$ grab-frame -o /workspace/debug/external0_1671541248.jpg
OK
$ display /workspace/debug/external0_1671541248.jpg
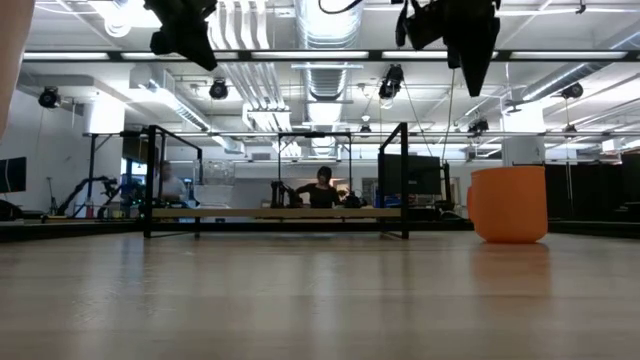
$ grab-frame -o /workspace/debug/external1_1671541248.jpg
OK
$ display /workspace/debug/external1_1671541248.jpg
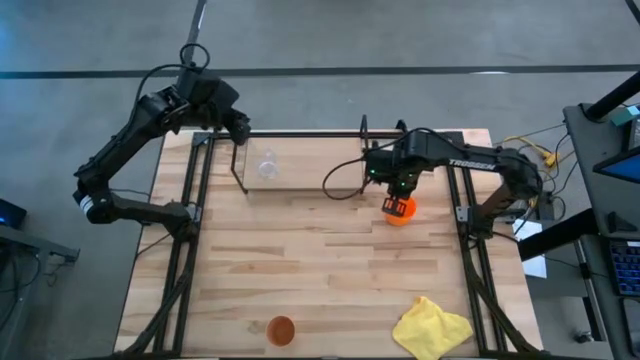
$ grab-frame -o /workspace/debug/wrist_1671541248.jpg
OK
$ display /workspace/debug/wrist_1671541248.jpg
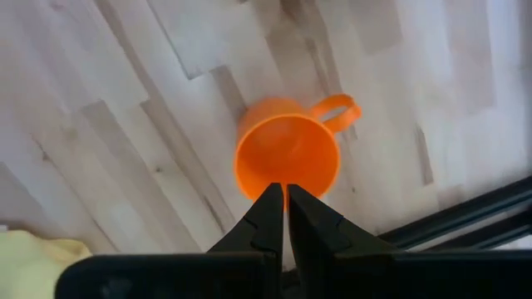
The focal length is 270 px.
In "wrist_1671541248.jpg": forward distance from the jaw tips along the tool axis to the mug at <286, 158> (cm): 18.4
